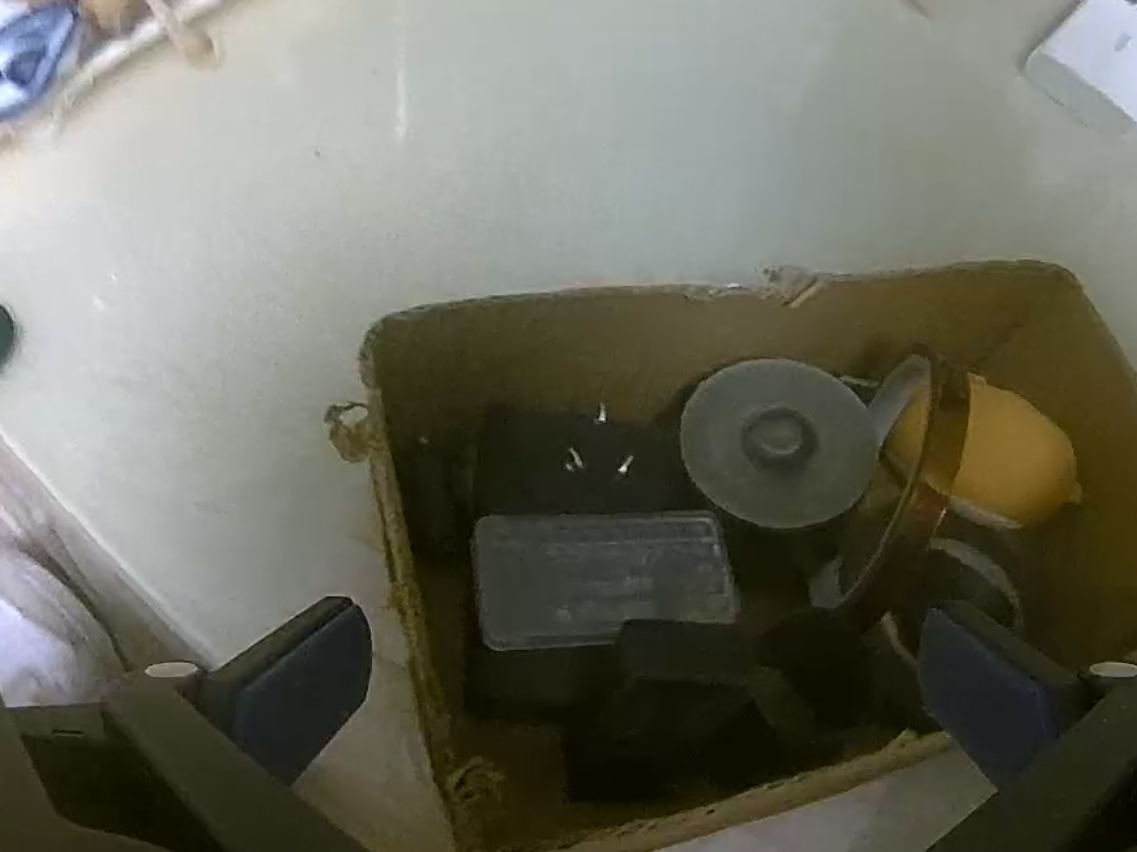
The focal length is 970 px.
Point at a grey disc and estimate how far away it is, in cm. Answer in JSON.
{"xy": [781, 448], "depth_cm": 27.7}
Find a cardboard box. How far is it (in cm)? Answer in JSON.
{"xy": [1128, 572], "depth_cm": 28.7}
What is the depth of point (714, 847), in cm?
25.6
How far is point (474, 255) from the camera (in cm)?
34.9
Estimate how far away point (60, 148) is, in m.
0.325
